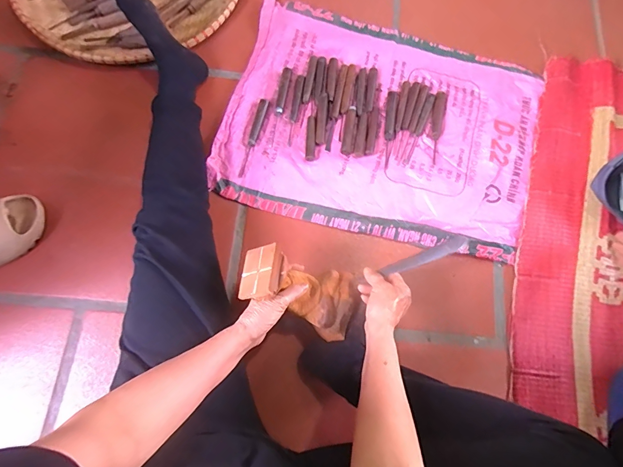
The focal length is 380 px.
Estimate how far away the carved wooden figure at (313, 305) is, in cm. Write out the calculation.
Edges: (242, 269), (352, 313)
Real span ≈ 19.2 cm
Apparent span = √((352 - 242)² + (313 - 269)²) = 118 px
Depth = focal length · real span / apparent span = 380 · 19.2 / 118 = 61.8 cm
